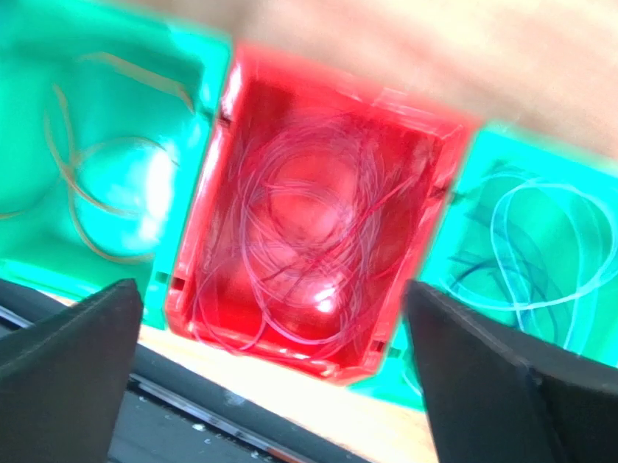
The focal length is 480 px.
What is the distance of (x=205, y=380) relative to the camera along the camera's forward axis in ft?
1.191

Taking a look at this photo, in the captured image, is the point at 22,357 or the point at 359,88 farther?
the point at 359,88

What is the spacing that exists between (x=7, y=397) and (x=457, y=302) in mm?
97

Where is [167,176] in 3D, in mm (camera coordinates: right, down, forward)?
(-98, -38, 323)

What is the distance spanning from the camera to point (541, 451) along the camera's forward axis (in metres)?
0.074

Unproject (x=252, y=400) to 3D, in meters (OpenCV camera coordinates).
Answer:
(-0.044, 0.130, 0.361)

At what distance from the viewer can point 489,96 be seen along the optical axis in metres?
0.315

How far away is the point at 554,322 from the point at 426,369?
0.222 m

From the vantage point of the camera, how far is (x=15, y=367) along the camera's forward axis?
0.076 metres

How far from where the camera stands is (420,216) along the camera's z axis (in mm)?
252

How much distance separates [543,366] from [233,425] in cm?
33.0

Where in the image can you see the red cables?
[306,238]

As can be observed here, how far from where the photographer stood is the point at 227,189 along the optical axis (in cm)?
32.1

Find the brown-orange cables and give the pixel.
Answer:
[72,171]

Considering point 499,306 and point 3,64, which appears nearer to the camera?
point 3,64

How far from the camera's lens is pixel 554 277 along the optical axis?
31.6cm

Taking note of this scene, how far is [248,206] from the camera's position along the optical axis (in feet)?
1.068
